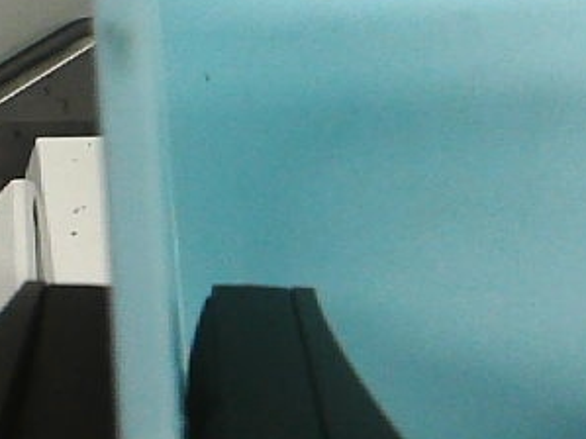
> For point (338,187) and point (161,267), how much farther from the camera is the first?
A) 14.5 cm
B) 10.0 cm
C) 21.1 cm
B
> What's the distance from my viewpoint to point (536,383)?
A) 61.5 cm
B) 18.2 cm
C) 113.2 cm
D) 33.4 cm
B
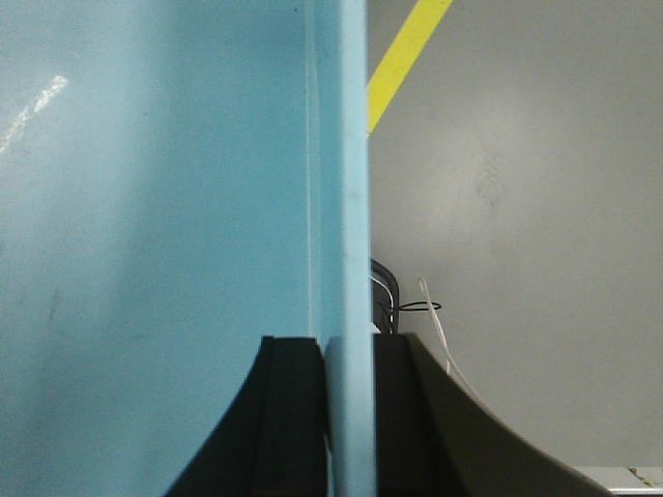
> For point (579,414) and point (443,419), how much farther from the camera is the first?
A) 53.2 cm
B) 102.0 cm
B
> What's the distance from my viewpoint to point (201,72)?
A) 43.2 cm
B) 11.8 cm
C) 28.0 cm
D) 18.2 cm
D
